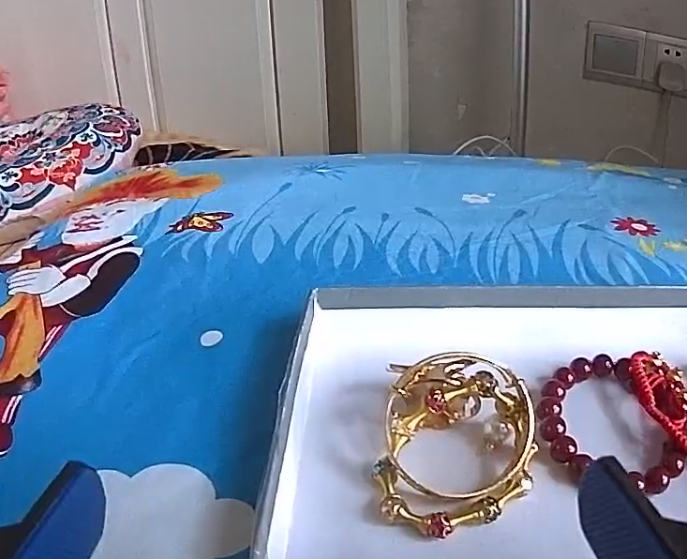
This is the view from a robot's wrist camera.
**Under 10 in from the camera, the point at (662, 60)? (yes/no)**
no

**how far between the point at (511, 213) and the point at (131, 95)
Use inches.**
31.5

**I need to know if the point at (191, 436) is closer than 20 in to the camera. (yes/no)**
yes

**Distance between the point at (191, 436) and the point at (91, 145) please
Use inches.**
21.8

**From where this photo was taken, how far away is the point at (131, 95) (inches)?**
38.2

